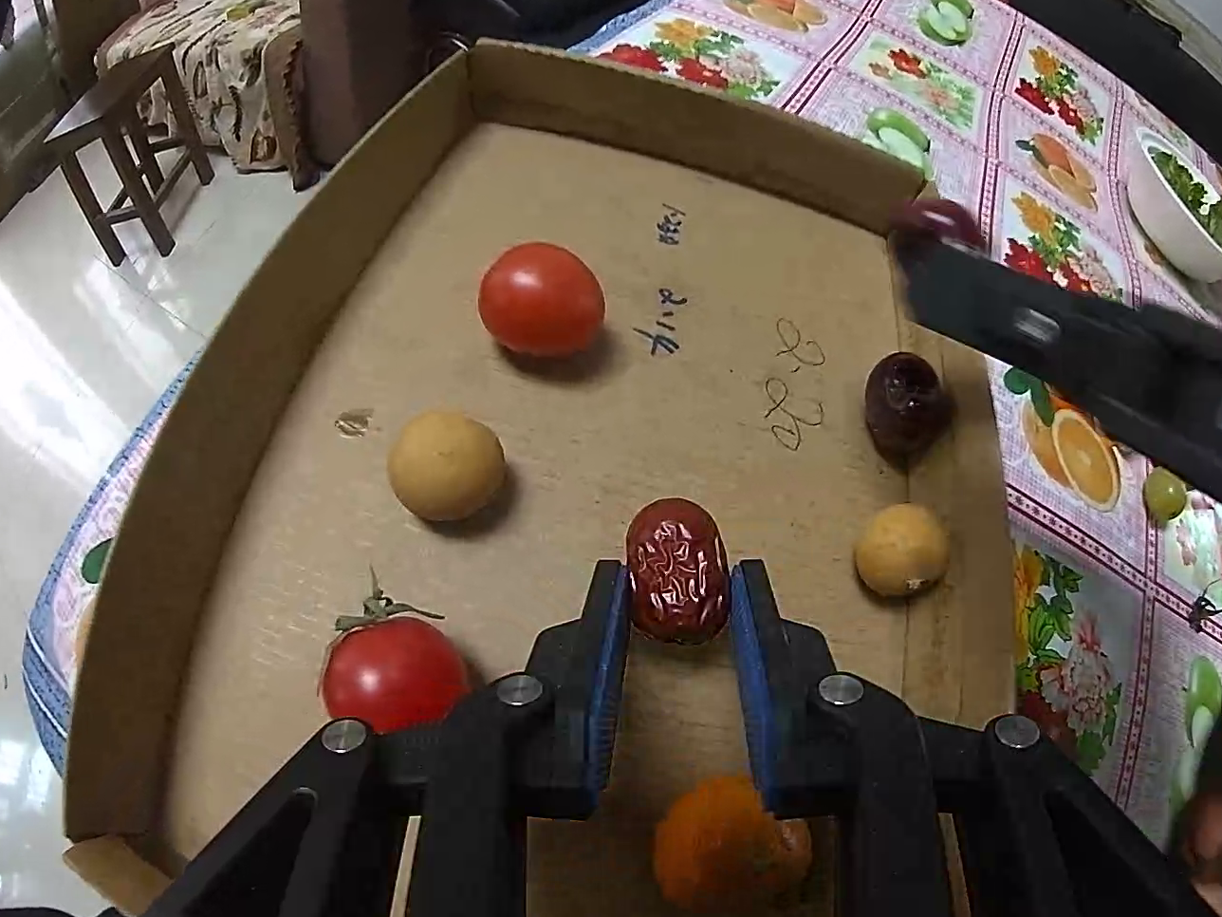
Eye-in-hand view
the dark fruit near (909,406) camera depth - 167 mm
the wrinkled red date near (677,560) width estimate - 21 mm
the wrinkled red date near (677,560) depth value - 118 mm
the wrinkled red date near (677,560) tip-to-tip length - 31 mm
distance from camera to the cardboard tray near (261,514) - 129 mm
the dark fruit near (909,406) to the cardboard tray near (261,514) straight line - 190 mm
